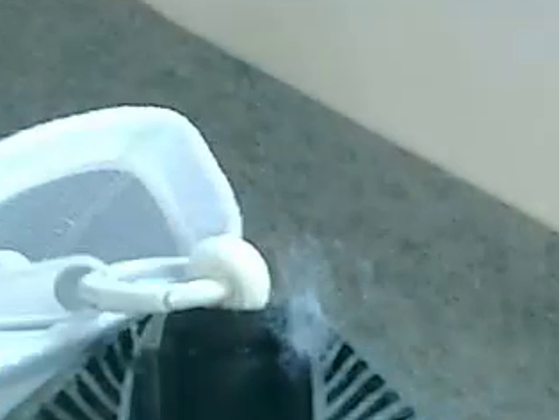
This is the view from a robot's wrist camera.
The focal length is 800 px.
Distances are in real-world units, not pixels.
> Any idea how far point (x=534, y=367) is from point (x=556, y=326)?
3.5 cm
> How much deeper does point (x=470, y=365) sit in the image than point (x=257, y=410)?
27.3 cm
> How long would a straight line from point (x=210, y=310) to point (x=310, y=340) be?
1.6 cm
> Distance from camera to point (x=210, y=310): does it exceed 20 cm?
No
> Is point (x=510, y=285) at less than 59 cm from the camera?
Yes
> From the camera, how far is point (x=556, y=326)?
42.5 cm
